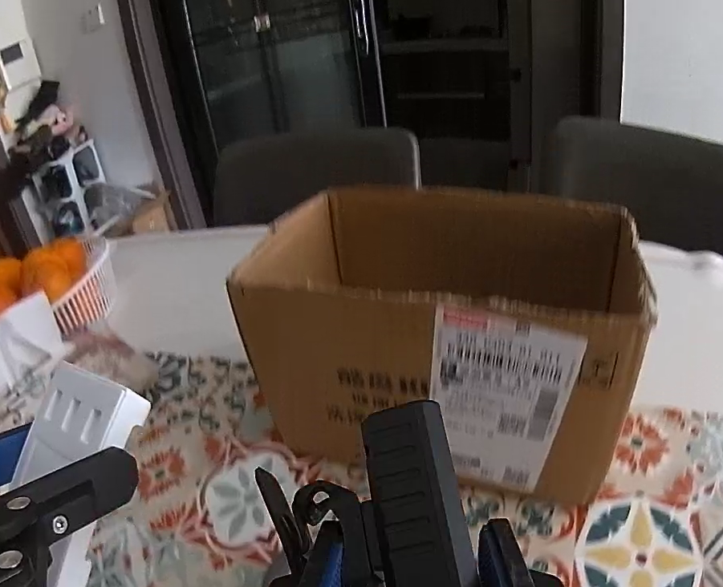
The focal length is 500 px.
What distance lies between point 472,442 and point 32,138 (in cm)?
205.5

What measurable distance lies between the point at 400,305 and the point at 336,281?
194 millimetres

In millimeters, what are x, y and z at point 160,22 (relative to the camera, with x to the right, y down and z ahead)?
(-752, -1048, 1536)

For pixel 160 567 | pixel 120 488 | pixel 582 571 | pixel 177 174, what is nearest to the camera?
pixel 120 488

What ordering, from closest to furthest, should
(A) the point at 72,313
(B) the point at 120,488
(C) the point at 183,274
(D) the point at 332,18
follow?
1. (B) the point at 120,488
2. (A) the point at 72,313
3. (C) the point at 183,274
4. (D) the point at 332,18

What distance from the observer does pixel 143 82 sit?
1.598m

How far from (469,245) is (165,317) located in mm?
391

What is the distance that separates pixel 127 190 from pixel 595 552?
1.924 m

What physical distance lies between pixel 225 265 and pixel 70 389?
529mm

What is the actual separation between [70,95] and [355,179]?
1700mm

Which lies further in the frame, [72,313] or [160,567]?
[72,313]

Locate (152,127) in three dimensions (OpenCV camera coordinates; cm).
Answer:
(-79.4, -66.5, 170.4)

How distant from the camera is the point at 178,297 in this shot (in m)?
0.622

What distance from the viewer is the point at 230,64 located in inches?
63.14

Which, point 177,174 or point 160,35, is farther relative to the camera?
point 177,174

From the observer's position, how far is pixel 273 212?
0.802m

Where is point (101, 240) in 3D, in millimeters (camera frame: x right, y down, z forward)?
(-383, -96, 663)

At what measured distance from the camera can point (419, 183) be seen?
2.321 feet

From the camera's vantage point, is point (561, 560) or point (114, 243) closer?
point (561, 560)

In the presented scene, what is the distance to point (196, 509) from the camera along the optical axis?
1.101 feet

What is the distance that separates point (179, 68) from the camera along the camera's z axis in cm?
164.3

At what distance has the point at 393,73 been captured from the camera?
8.753 ft

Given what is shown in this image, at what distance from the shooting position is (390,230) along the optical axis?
39.5 centimetres
